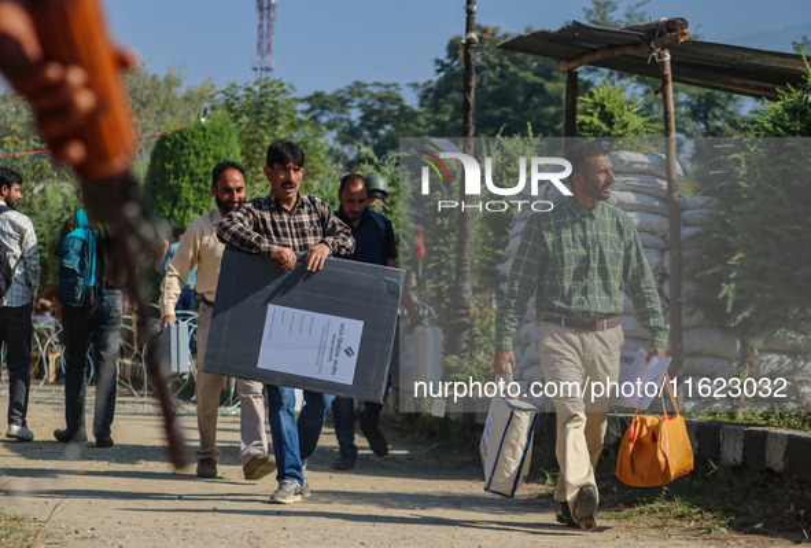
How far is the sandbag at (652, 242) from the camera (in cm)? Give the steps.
Endpoints: (639, 238), (667, 243)
Real size: about 20.3 cm
Apparent size = sqrt((667 - 639)^2 + (243 - 238)^2) = 28 px
Focal length: about 2070 px
Depth = focal length * real size / apparent size = 2070 * 20.3 / 28 = 1500.8 cm
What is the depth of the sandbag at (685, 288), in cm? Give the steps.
Endpoints: (660, 289), (696, 290)
Real size: about 24.4 cm
Apparent size = sqrt((696 - 660)^2 + (290 - 289)^2) = 36 px
Depth = focal length * real size / apparent size = 2070 * 24.4 / 36 = 1403.0 cm
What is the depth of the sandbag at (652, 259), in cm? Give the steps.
Endpoints: (654, 248), (654, 273)
Real size: about 18.0 cm
Apparent size = 273 - 248 = 25 px
Depth = focal length * real size / apparent size = 2070 * 18.0 / 25 = 1490.4 cm
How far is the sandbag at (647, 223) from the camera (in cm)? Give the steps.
Endpoints: (626, 214), (668, 223)
Real size: about 31.2 cm
Apparent size = sqrt((668 - 626)^2 + (223 - 214)^2) = 43 px
Depth = focal length * real size / apparent size = 2070 * 31.2 / 43 = 1502.0 cm
